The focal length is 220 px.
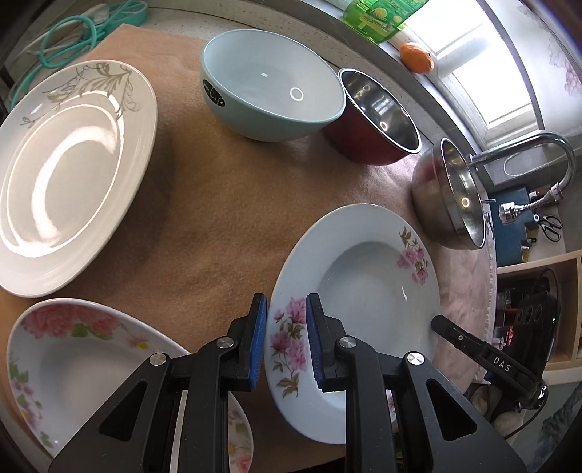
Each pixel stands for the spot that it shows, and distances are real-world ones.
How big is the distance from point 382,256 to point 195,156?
0.562ft

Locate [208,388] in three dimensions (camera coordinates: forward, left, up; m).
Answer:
(0.054, 0.024, -0.045)

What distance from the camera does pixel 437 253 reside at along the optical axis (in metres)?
0.26

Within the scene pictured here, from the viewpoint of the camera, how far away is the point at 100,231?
89 mm

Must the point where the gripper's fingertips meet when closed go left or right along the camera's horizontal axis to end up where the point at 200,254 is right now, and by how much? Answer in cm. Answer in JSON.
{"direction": "left", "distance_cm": 5.5}

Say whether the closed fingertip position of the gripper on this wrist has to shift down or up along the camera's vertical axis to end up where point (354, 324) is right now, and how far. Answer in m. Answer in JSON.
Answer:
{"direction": "down", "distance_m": 0.034}

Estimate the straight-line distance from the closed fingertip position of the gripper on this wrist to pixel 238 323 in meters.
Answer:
0.04

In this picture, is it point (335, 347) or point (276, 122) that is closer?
point (335, 347)

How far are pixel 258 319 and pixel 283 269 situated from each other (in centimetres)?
3.7

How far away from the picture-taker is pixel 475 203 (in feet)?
0.79

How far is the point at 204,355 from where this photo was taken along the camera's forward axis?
69 mm

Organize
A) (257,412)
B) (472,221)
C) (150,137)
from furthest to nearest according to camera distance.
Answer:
1. (472,221)
2. (257,412)
3. (150,137)

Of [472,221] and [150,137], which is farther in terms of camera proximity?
[472,221]

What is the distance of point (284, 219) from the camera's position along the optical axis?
0.540 feet

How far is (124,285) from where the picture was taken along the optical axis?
110 millimetres

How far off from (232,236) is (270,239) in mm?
27

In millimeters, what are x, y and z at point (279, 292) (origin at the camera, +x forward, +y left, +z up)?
(124, 4, -29)

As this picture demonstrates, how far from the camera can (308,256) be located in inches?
5.40

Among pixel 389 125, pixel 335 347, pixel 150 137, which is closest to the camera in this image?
pixel 335 347

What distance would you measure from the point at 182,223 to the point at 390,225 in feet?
0.54

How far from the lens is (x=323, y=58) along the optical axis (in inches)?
11.95

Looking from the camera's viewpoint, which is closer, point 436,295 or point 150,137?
point 150,137

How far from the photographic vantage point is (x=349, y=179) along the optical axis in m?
0.20

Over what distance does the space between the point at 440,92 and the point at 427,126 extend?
14.0 cm

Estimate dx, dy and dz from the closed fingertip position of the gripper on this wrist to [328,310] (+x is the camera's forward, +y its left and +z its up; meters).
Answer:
(0.029, -0.031, -0.017)

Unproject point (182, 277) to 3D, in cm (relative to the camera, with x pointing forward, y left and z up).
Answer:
(12.8, 6.5, -2.3)

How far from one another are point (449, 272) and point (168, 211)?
1.200ft
